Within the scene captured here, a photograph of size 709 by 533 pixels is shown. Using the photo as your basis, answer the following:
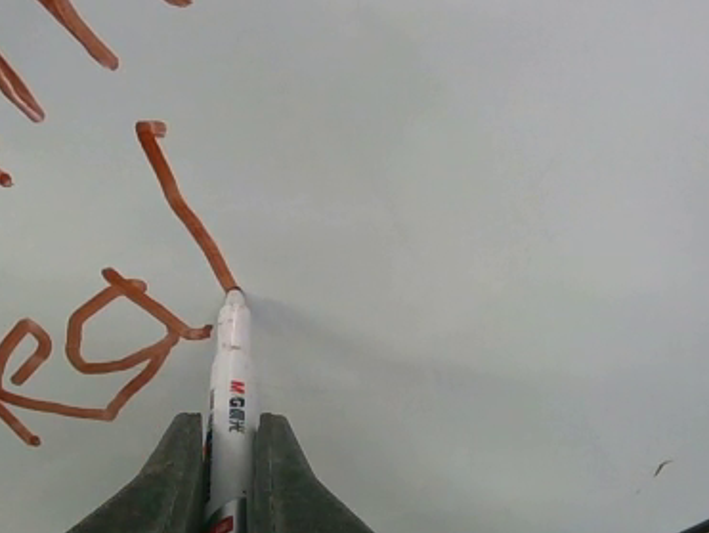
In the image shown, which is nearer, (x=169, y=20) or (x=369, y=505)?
(x=169, y=20)

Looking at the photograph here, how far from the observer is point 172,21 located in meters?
0.144

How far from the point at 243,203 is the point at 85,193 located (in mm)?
34

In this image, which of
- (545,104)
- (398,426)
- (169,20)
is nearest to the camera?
(169,20)

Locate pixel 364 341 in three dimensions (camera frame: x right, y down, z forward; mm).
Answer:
(2, 18, 184)

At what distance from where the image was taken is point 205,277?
0.553 feet

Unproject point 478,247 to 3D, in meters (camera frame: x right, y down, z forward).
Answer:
(0.028, -0.004, 0.178)

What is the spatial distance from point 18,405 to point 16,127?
0.070 meters

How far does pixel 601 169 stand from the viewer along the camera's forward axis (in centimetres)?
17.6

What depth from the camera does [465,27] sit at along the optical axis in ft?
0.511

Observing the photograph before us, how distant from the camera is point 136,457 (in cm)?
18.8

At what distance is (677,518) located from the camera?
234 mm

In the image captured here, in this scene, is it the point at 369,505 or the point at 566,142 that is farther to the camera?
the point at 369,505

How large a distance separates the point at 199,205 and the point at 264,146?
0.019 metres

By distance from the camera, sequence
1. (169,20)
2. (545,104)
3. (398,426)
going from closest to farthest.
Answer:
1. (169,20)
2. (545,104)
3. (398,426)

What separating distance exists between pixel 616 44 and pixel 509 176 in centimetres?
3.3

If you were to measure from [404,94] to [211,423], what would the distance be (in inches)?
3.04

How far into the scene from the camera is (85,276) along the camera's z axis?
162mm

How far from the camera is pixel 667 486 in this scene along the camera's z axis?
0.742 feet

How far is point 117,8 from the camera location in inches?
5.54

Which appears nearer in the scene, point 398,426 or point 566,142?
point 566,142

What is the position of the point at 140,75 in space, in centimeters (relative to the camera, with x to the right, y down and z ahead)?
(-4.2, -3.7, 14.7)

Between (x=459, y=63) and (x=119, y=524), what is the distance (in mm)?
114
